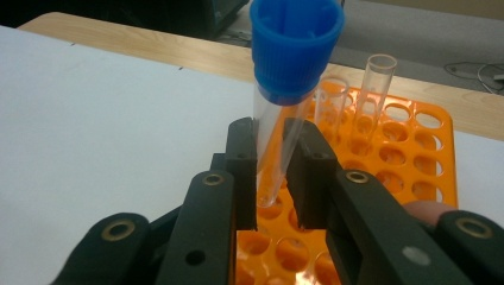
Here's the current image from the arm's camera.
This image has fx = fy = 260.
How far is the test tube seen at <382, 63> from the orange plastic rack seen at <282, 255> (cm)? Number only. 12.2
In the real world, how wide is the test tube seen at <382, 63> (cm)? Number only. 1.6
